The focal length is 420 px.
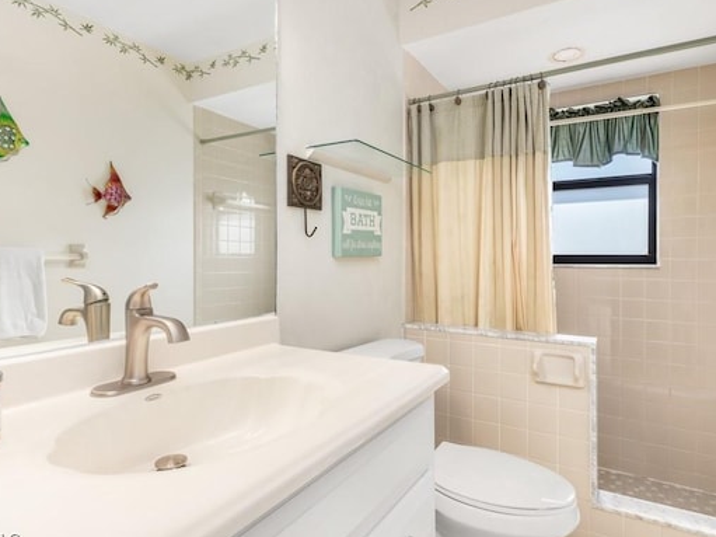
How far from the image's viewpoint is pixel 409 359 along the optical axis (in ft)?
5.42

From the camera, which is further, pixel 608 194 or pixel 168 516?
pixel 608 194

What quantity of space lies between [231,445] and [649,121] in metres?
2.59

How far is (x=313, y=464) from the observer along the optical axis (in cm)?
54

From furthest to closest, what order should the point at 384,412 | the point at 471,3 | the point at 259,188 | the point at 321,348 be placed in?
the point at 471,3 > the point at 321,348 > the point at 259,188 > the point at 384,412

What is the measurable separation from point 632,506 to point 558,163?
6.20ft

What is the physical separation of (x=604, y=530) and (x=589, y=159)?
1863 mm

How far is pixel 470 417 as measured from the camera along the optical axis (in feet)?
5.96

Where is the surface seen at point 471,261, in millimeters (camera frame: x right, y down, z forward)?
(516, -33, 1893)

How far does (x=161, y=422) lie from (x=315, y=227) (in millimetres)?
819

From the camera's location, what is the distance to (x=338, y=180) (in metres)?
1.58

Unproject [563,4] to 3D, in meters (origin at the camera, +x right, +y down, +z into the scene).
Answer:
(0.82, -1.04, 1.61)

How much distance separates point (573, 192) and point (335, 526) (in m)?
2.58

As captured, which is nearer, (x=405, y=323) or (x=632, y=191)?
(x=405, y=323)

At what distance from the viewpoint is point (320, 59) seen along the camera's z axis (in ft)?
4.86

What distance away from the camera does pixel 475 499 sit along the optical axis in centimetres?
124

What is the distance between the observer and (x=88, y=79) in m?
0.87

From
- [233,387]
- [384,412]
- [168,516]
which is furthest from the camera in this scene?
[233,387]

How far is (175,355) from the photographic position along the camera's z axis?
1.00 metres

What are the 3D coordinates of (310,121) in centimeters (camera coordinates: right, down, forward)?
(-16, -50, 143)

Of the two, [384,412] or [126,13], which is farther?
[126,13]

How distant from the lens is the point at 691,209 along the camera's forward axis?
2210mm

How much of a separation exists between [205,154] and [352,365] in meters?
0.67
